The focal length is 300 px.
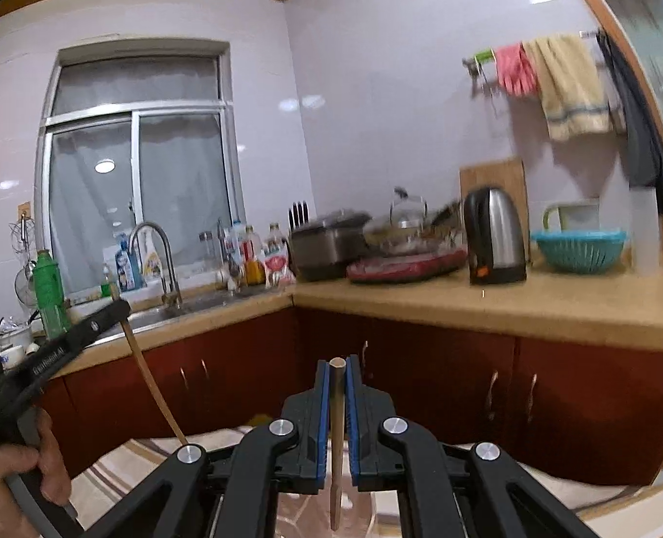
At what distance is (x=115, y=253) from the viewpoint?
1103mm

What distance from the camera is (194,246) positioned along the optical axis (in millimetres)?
1497

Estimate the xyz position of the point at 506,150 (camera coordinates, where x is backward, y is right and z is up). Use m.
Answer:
(-0.850, 0.601, 0.429)

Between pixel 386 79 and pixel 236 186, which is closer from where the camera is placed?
pixel 386 79

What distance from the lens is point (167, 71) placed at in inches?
54.15

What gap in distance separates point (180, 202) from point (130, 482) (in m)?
1.43

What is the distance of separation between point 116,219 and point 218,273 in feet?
2.16

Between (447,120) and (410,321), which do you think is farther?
(447,120)

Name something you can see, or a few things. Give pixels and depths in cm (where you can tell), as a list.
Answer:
- striped cloth (626, 535)
- kettle (495, 234): 58.4 cm
- teal colander (578, 249): 52.0 cm
- kitchen counter (529, 307): 42.2 cm
- sink faucet (171, 264): 113.6 cm

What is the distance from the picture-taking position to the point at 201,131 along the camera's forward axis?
1.54m

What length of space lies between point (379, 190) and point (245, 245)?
2.178ft

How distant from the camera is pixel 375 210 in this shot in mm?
1385

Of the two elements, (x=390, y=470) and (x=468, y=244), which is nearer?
(x=390, y=470)

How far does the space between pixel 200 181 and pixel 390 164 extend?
3.424 feet

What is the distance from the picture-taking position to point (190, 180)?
1.51 meters

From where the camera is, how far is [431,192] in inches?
44.80

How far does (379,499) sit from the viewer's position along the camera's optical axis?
1.025 feet

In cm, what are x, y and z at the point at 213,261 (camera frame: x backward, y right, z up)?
(-142.5, -59.2, 4.5)
